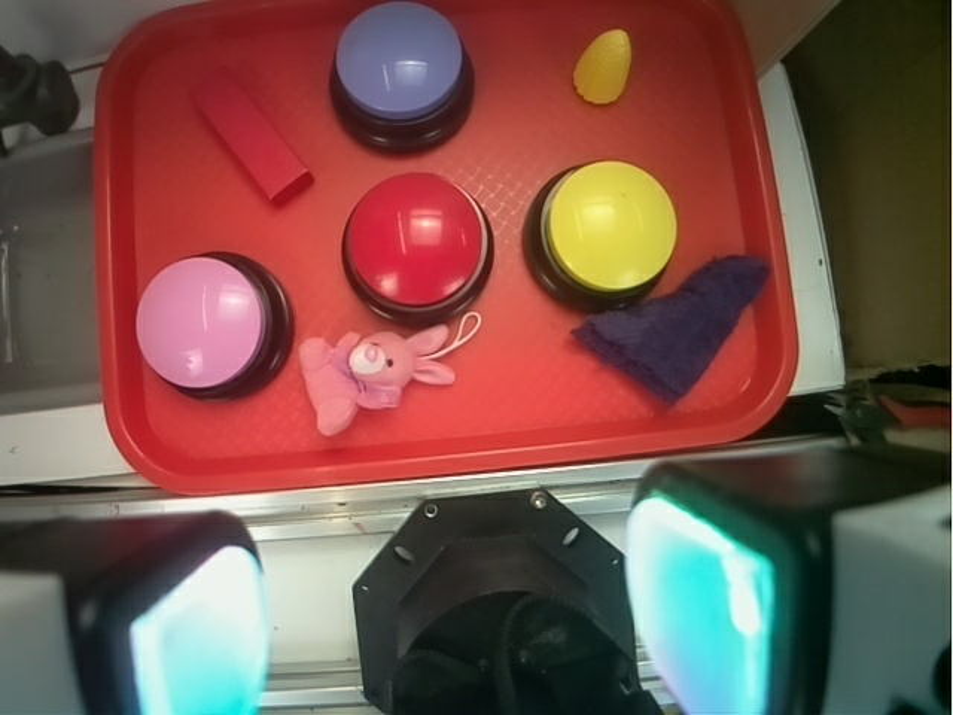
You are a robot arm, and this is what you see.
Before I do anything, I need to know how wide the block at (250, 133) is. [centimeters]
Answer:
2.9
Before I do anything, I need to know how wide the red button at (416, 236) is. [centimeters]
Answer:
8.0
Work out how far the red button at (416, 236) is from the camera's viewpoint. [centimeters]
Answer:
25.9
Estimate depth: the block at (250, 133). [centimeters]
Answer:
28.4
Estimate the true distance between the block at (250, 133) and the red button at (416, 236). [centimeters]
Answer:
12.4
